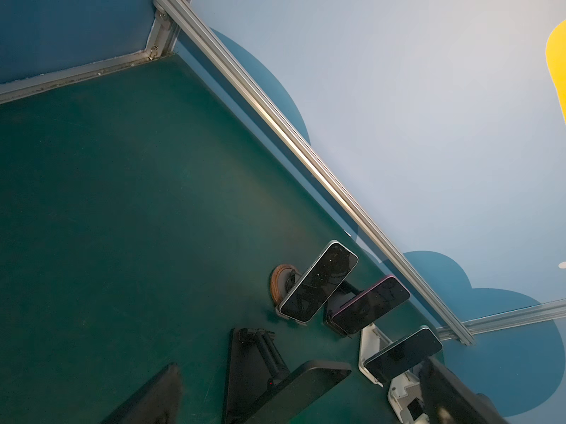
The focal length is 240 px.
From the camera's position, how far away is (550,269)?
56.5 centimetres

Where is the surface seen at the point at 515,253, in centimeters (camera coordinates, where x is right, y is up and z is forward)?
(61.1, -10.2, 56.9)

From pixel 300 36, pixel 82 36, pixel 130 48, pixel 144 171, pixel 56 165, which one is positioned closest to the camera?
pixel 56 165

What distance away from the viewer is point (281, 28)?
44.9cm

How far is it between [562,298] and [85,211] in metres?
1.10

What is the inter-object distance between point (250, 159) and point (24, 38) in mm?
321

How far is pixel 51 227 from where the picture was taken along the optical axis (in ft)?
0.85

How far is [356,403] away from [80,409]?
397 millimetres

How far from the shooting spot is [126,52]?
1.551ft

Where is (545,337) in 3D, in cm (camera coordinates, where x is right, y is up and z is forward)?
(76.8, -34.1, 61.2)

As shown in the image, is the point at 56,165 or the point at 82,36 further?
the point at 82,36

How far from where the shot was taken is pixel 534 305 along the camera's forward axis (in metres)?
0.65

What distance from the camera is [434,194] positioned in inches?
21.32

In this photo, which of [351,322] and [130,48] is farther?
[130,48]

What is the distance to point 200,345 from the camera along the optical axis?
0.29 m

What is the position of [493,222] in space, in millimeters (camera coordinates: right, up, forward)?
(517, -25, 539)

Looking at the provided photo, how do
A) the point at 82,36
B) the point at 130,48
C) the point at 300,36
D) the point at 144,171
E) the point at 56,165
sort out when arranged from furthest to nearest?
the point at 130,48 → the point at 300,36 → the point at 82,36 → the point at 144,171 → the point at 56,165

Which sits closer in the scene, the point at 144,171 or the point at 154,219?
the point at 154,219

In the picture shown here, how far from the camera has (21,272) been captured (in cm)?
23.1

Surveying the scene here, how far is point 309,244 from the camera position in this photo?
20.40 inches

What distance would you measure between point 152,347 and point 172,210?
16.5cm

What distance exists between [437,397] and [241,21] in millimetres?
563
